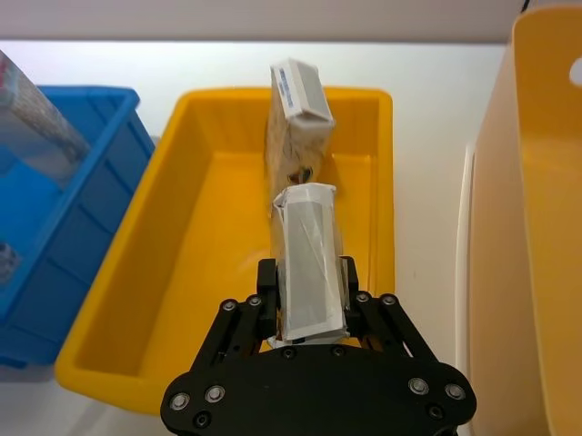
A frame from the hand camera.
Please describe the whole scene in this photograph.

A black two-fingered gripper holds a pale, wrapped package over a yellow-orange bin, in which another pale package stands near the far end. A blue bin containing other items is on the left, and part of an orange container is visible on the right. The bins rest on a white surface.

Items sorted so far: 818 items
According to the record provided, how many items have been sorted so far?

818 items

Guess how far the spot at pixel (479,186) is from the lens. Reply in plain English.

Measured from the camera, the spot at pixel (479,186) is 27 centimeters away.

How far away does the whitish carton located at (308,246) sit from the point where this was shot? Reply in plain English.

The distance from the camera to the whitish carton located at (308,246) is 16 centimeters.

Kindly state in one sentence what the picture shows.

The picture shows a black gripper grasping a pale package above a yellow-orange bin, with other containers on either side.

